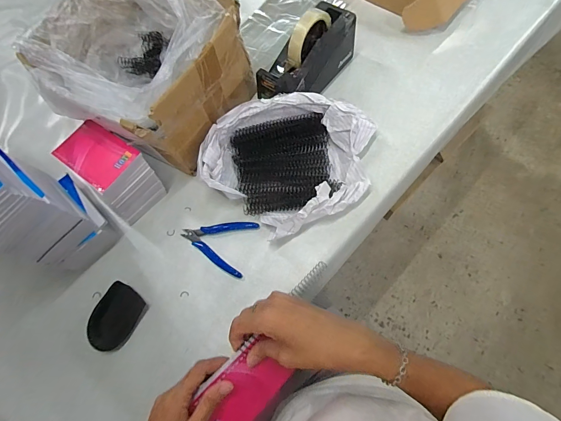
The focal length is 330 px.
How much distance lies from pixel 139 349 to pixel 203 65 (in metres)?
0.421

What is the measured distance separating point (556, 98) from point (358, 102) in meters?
1.541

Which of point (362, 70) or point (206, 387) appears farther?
point (362, 70)

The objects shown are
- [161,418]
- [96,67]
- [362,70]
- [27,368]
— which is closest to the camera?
[161,418]

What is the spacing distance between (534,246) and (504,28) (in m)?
0.976

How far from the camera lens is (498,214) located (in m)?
1.345

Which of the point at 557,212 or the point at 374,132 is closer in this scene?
the point at 374,132

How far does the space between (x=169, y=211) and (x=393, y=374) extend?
0.409m

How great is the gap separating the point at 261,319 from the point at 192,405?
122 mm

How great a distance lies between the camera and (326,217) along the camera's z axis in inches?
19.99

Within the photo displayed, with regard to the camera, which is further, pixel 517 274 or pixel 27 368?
pixel 517 274

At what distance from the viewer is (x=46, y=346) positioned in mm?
497

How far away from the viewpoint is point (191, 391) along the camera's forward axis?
340 mm

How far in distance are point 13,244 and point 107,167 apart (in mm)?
154

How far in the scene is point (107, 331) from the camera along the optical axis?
468 mm

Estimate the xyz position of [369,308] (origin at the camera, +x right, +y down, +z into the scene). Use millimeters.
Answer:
(350, 382, 1277)

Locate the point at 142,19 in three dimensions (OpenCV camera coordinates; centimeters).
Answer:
(-26.0, -35.9, 61.5)

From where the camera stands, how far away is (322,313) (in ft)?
1.109

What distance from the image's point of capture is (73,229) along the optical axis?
1.506 ft

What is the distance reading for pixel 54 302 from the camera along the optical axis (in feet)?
1.710

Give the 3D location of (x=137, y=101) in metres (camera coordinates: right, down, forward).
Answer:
(-0.190, -0.144, 0.433)

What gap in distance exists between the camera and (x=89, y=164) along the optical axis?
0.491 metres

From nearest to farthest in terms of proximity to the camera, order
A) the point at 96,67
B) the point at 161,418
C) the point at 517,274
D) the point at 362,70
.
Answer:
the point at 161,418 < the point at 96,67 < the point at 362,70 < the point at 517,274
